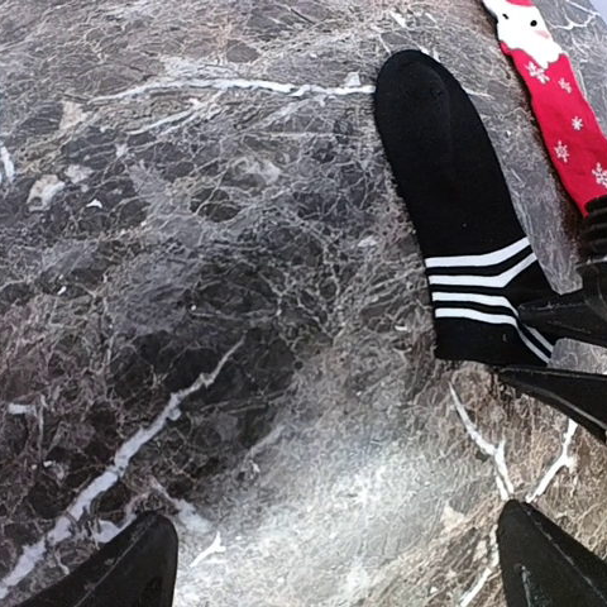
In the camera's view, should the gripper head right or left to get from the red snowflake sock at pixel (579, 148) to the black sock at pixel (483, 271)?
Left.
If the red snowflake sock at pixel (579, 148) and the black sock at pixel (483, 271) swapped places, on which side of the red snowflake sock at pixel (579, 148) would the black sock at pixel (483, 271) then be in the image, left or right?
Right.
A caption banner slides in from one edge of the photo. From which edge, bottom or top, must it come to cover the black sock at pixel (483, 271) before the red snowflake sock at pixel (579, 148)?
Bottom.
